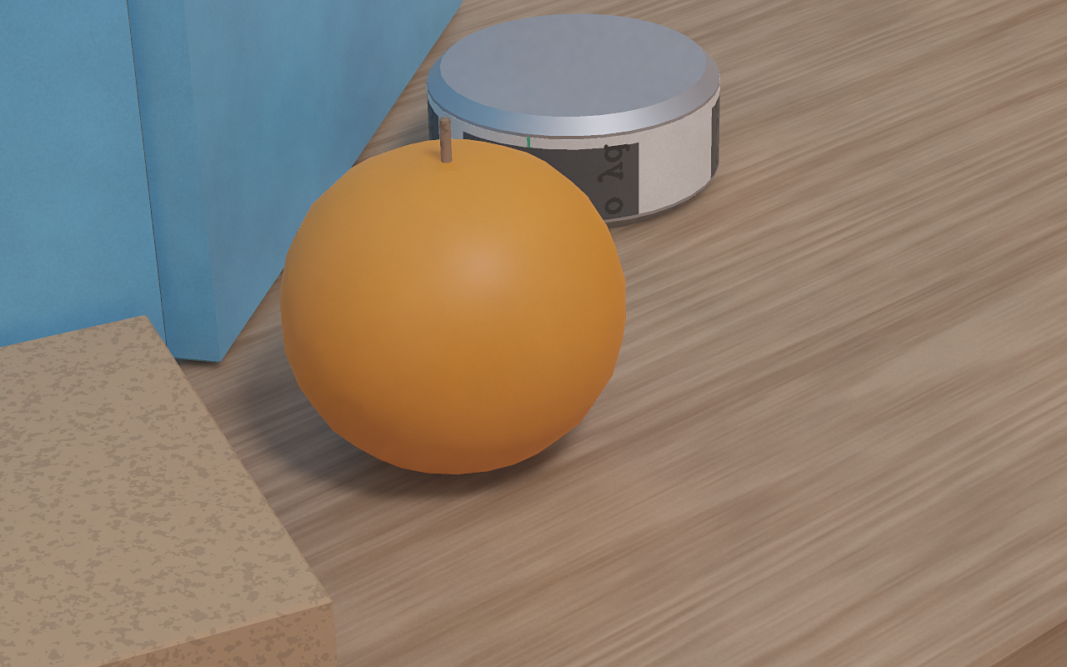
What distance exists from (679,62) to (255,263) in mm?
143

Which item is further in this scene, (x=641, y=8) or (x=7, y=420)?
(x=641, y=8)

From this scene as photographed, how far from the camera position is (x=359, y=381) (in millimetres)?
515

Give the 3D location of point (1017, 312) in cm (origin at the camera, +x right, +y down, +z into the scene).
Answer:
(12.6, -0.6, 61.3)

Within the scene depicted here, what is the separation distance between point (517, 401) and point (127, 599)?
0.097 meters

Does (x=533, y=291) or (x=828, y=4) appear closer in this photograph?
(x=533, y=291)

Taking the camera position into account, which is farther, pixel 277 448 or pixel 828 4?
pixel 828 4

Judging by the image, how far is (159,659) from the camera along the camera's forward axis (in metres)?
0.460

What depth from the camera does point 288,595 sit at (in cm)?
47.2

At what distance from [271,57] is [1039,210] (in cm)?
22.1

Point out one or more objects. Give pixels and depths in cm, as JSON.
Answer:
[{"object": "can", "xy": [589, 106], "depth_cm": 64.9}]

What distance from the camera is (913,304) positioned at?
0.618m

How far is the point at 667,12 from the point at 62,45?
30.6 cm

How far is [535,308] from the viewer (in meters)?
0.510

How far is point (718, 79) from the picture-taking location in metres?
0.672

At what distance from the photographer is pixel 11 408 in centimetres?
54.0

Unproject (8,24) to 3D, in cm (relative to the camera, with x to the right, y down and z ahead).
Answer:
(-12.0, -7.1, 53.6)

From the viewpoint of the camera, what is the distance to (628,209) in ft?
2.150
